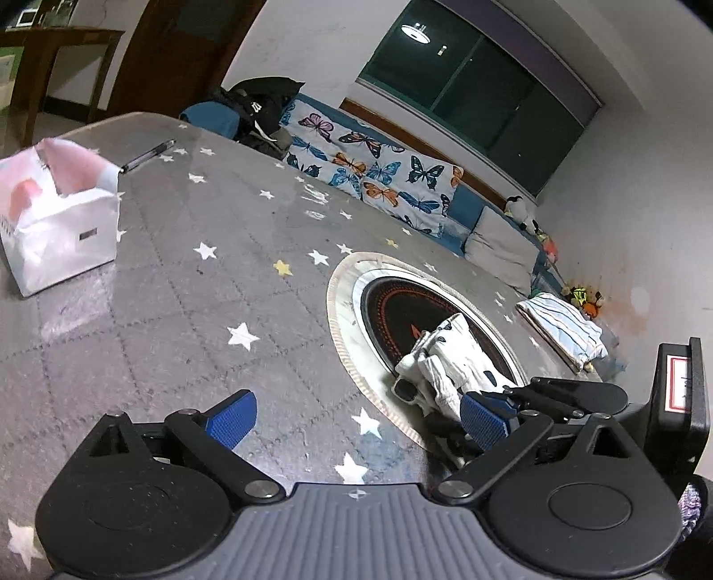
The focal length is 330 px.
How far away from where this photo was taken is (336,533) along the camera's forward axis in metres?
0.05

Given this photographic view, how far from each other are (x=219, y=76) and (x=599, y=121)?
131.52 inches

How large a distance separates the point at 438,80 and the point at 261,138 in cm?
186.0

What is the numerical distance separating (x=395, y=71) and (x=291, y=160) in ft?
4.93

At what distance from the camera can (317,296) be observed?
12.24 inches

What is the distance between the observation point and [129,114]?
403 mm

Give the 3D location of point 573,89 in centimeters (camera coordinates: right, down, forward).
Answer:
(205.0, -212.9, 211.6)

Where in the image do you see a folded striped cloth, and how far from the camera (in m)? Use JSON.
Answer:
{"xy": [564, 324], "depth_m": 0.640}

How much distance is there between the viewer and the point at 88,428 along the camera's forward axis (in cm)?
11.6

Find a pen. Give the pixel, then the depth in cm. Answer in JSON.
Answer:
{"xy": [147, 154], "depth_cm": 32.7}

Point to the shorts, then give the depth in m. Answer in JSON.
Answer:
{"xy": [450, 362], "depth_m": 0.259}

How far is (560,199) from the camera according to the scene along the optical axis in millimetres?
2591

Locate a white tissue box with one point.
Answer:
[58, 228]

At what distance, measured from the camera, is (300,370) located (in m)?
0.23

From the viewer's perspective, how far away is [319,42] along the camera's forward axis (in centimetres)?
154.3

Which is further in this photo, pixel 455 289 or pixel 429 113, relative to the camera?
pixel 429 113

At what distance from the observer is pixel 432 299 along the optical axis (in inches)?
18.13

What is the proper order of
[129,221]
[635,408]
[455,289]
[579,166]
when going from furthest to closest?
[579,166] → [455,289] → [129,221] → [635,408]

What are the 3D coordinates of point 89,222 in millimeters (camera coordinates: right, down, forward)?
(-178, -59, 158)

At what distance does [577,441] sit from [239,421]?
0.389 ft

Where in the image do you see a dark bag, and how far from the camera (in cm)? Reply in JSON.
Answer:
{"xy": [259, 107], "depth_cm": 136.4}

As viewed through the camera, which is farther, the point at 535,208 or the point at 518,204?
the point at 535,208
